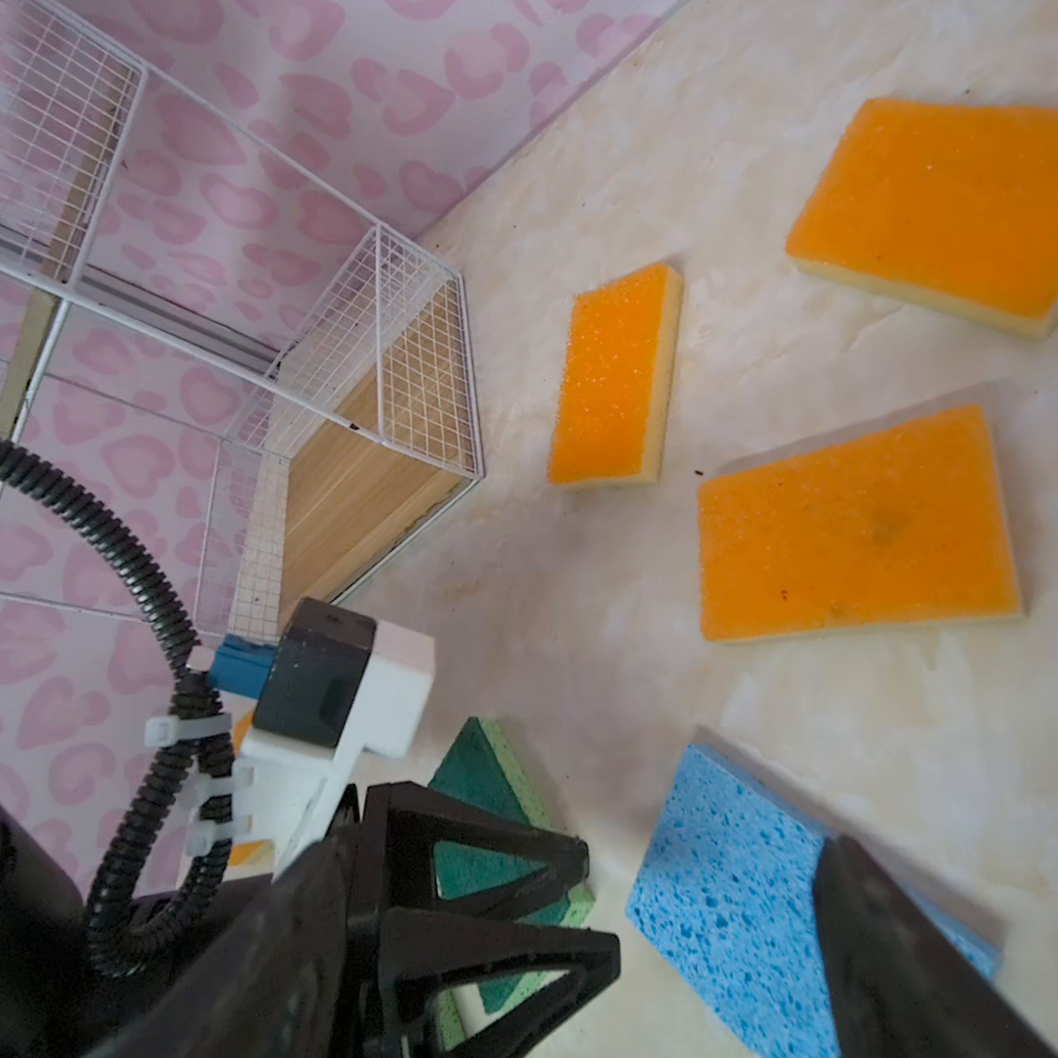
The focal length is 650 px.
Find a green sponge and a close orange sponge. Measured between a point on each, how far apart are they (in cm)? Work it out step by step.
Green sponge: at (479, 774), depth ≈ 35.6 cm
Close orange sponge: at (622, 345), depth ≈ 36.4 cm
Offset in the image plane ≈ 23.5 cm
Depth offset = 36.4 - 35.6 = 0.8 cm
Total distance = √(offset in the image plane² + depth offset²) = √(23.5² + 0.8²) = 23.5 cm
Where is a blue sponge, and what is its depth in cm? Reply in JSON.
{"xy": [719, 904], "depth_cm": 25.6}
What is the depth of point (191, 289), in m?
0.796
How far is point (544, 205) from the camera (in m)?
0.497
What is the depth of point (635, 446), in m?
0.339
